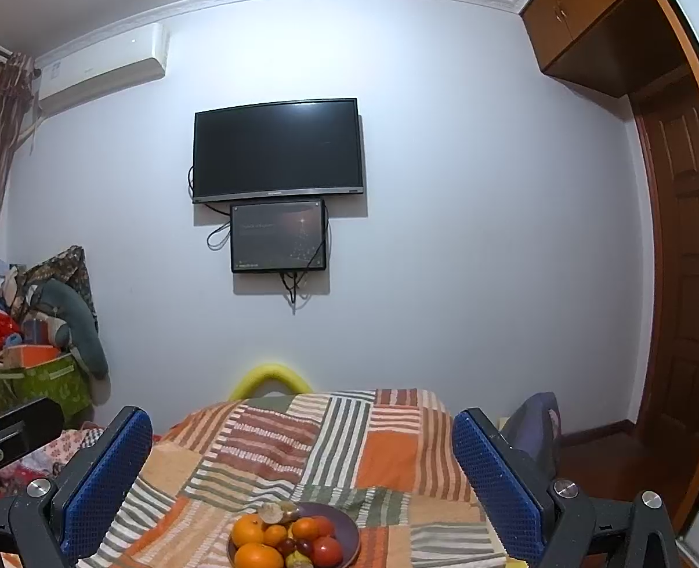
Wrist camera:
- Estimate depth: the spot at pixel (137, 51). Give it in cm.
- 129.1 centimeters.
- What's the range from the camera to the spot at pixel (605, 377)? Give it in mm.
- 1619 millimeters.
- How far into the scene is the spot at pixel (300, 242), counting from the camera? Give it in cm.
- 143.3 centimeters.
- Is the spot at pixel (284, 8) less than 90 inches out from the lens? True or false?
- True.
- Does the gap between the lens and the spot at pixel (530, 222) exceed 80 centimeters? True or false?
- True.
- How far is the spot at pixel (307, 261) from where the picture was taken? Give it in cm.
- 143.8 centimeters.
